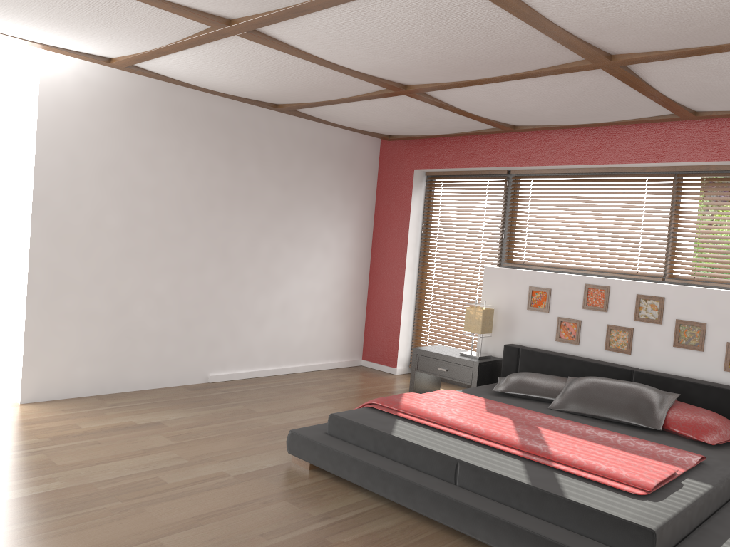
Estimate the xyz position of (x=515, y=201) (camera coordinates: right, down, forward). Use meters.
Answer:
(1.37, -0.66, 5.78)

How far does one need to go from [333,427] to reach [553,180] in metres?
3.13

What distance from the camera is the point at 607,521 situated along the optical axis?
2.54 m

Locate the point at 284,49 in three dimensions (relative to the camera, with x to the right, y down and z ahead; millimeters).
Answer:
(-456, -1264, 3564)

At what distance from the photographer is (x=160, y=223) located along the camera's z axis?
500 centimetres

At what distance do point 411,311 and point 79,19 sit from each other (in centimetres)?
422

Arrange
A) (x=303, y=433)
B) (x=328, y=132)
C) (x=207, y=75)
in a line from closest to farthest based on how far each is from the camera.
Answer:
(x=303, y=433) < (x=207, y=75) < (x=328, y=132)

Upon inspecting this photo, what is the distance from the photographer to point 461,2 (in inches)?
106

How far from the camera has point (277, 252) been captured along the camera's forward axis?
5.87 metres

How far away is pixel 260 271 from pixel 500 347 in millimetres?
2245

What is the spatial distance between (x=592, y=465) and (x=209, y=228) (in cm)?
358

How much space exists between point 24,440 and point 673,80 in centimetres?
423

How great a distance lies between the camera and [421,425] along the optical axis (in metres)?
3.58

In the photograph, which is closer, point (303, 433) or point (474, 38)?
point (474, 38)

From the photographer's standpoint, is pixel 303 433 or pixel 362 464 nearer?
pixel 362 464

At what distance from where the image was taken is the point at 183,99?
505cm

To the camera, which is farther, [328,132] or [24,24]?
[328,132]

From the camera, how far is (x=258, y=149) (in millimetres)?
5609

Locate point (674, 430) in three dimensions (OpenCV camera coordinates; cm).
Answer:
(186, 95, 381)

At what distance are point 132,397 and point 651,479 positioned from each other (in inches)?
142

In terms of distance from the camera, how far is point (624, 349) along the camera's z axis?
15.7 feet

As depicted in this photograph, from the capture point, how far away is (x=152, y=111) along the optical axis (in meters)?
4.87

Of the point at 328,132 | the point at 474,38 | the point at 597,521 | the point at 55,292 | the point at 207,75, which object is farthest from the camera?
the point at 328,132
